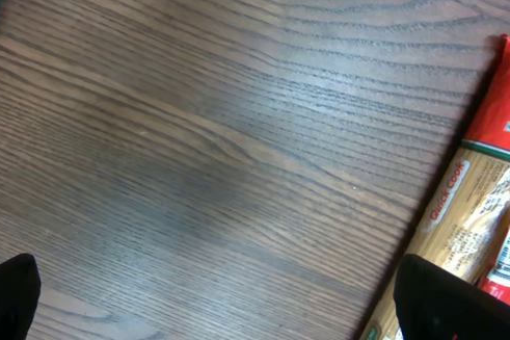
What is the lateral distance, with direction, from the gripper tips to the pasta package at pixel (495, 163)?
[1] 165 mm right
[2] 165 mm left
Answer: [1]
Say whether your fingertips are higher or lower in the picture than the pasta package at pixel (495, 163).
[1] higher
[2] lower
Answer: [2]
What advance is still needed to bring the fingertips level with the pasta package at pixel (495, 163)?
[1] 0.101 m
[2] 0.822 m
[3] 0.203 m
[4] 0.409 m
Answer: [1]
